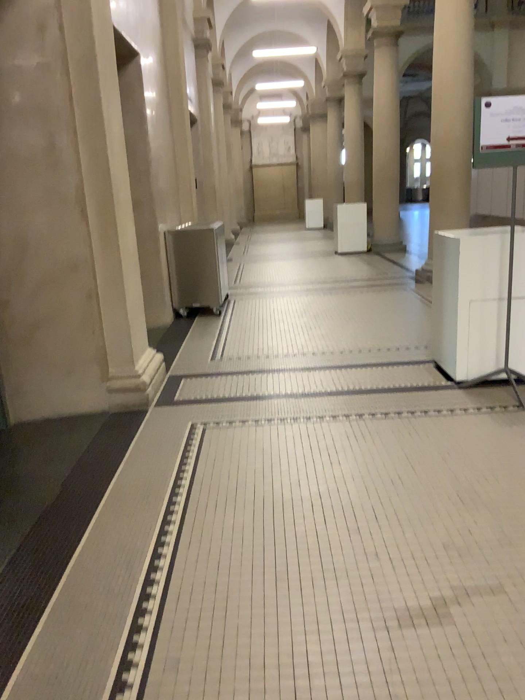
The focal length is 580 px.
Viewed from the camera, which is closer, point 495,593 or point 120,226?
point 495,593

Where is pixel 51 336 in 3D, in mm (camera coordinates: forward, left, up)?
(3729, 1349, 74)

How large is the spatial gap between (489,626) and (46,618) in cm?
147

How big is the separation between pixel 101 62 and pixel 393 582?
325cm

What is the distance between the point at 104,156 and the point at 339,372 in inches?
88.3

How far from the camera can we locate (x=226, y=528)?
2.48 m

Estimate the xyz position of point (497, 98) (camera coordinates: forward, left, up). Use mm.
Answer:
(3402, -1362, 1451)

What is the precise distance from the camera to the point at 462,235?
3811 millimetres

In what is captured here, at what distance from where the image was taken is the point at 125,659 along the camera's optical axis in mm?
1809

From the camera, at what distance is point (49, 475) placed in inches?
121

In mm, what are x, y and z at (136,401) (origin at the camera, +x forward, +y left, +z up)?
(4031, 874, -372)

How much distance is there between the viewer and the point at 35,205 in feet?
11.6

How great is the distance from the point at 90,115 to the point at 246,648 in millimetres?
3073

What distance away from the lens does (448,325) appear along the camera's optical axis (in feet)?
13.4

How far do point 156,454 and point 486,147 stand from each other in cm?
264

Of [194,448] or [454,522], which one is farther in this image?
[194,448]

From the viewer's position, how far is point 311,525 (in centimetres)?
246

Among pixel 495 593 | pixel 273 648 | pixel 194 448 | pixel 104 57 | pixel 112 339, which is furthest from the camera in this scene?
pixel 112 339

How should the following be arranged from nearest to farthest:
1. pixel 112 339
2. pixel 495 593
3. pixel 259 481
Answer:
pixel 495 593
pixel 259 481
pixel 112 339

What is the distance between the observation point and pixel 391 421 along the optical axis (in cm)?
352

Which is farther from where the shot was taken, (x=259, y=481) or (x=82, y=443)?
(x=82, y=443)

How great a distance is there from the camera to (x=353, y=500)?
104 inches

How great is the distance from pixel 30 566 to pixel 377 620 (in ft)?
4.44
